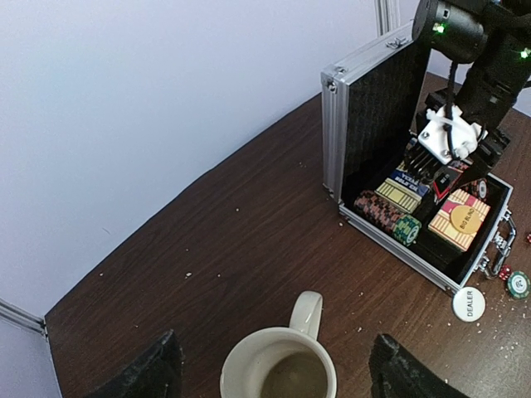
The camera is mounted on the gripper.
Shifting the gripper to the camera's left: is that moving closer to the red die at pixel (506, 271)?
no
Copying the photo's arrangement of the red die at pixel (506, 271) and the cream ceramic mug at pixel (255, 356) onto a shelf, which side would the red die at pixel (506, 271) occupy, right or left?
right
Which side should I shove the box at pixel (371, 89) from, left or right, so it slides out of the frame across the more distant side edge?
right
